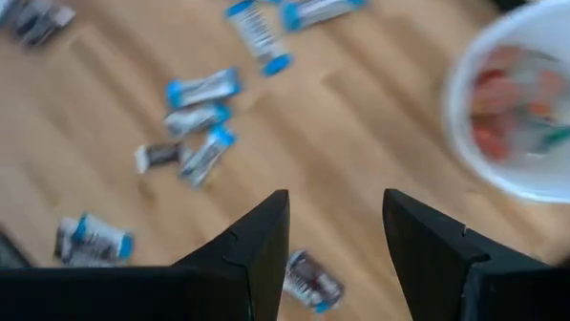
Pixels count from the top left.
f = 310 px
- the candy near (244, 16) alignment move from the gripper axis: left: 0.092 m; up: 0.074 m
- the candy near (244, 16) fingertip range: 0.328 m
